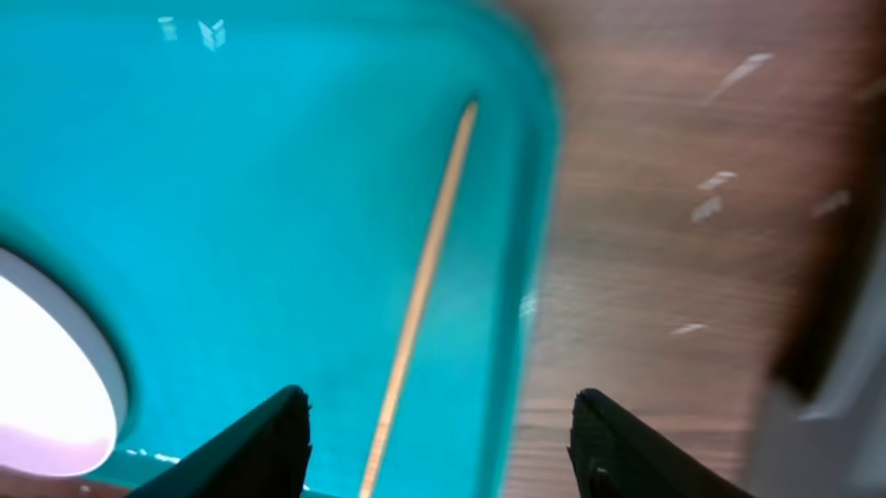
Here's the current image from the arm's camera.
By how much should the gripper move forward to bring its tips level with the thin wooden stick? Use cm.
10.1 cm
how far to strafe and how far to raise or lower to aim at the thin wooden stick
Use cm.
0.0 cm right, then 0.7 cm up
